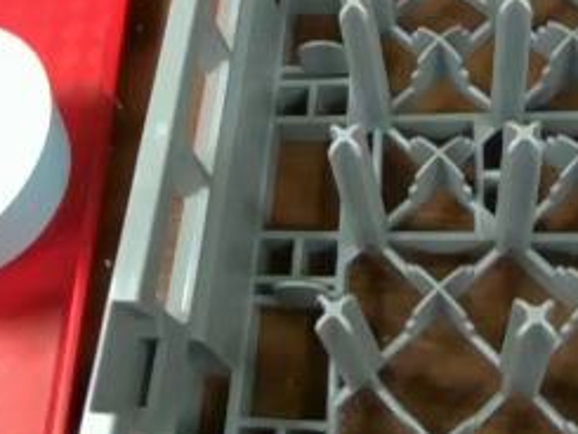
Is it point (576, 428) or point (55, 194) that's farther from the camera? Answer in JSON.
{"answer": "point (55, 194)"}
Is it point (506, 119) or point (41, 20) that's farther from the camera? Answer in JSON.
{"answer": "point (41, 20)"}
Is it point (50, 107) or point (86, 432) that's farther from the camera? Answer in JSON.
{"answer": "point (50, 107)"}
does point (388, 314) sit further than 6 inches away from the lens
Answer in JSON.
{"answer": true}
distance from point (41, 20) to point (50, 107)? I need it in inches. Answer in JSON.
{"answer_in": 4.2}
